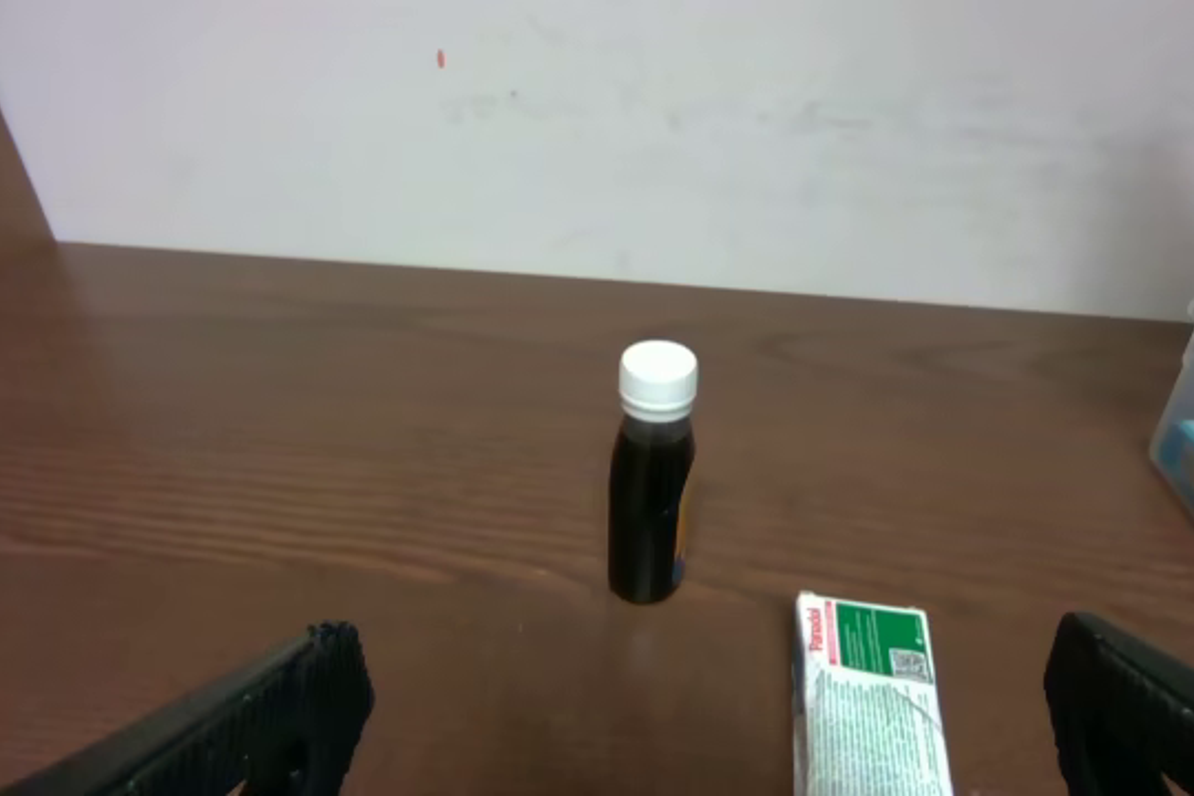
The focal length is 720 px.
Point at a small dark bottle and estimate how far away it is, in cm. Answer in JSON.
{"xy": [653, 454], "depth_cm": 27.9}
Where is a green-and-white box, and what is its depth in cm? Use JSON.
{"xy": [870, 739], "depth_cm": 23.3}
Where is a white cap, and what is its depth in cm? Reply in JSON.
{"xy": [657, 361], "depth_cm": 27.1}
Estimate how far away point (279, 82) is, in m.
0.550
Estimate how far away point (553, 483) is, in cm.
38.7
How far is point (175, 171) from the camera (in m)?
0.591
